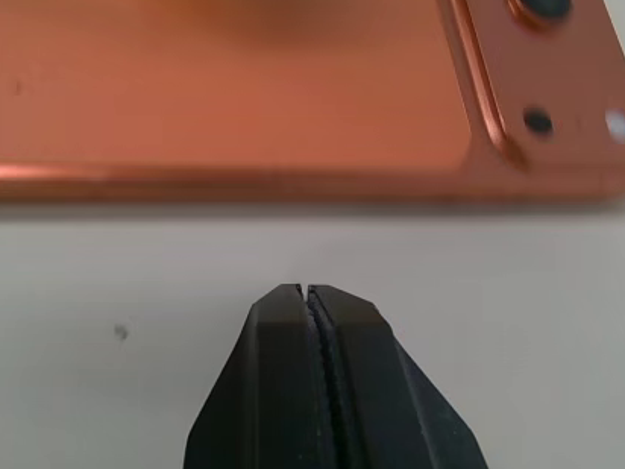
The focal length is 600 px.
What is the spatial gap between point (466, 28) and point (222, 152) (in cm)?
6.6

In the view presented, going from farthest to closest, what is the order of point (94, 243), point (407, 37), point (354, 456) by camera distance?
point (407, 37) > point (94, 243) > point (354, 456)

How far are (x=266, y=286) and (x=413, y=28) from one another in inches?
2.67

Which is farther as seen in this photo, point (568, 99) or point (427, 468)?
point (568, 99)

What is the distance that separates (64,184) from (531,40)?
0.11 m

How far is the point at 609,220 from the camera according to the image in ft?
0.45

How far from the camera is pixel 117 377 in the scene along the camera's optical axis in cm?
8.9

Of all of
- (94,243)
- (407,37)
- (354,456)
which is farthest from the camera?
(407,37)

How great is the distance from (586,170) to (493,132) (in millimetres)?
22

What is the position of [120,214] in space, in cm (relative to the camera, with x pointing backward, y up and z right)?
(-10.2, 0.3, -3.3)

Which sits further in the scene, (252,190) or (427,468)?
(252,190)

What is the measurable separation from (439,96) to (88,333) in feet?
0.28

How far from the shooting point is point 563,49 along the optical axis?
5.62 inches

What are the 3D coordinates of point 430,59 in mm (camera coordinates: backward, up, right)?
(-131, 37, 24)

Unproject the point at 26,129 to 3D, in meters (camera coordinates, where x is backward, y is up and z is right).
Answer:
(-0.097, 0.018, -0.048)

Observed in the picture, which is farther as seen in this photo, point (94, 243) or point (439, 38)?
point (439, 38)

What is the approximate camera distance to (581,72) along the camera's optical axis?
0.465ft

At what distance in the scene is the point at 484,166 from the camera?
0.12m

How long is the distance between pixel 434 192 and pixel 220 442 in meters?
0.07

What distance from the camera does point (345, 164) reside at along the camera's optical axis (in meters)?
0.11

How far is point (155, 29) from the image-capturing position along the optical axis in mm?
110

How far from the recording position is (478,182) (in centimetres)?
12.4

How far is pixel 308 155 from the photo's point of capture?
4.39 inches
